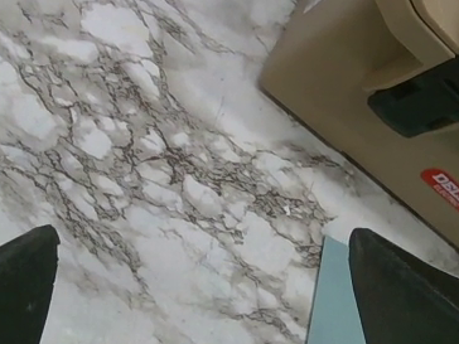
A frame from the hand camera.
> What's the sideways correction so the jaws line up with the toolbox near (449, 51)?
5.7 inches right
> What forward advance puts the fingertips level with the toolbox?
approximately 6.7 inches
